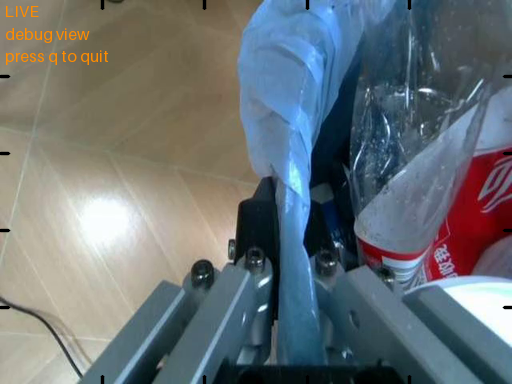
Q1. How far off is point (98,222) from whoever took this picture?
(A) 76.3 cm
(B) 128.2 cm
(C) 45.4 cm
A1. (A)

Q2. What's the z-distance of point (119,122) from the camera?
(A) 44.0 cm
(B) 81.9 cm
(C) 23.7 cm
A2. (B)

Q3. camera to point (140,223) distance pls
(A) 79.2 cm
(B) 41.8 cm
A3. (A)

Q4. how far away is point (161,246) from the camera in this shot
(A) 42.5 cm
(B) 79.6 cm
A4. (B)

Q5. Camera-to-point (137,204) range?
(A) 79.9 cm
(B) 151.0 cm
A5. (A)

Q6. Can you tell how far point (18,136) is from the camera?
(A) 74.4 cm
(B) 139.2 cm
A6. (A)

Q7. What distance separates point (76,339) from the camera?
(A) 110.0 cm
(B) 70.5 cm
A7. (B)

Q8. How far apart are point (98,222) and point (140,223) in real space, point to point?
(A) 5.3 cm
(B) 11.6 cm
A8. (B)

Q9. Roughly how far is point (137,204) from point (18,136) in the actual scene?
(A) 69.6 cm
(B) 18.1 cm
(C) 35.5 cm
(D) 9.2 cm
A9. (C)

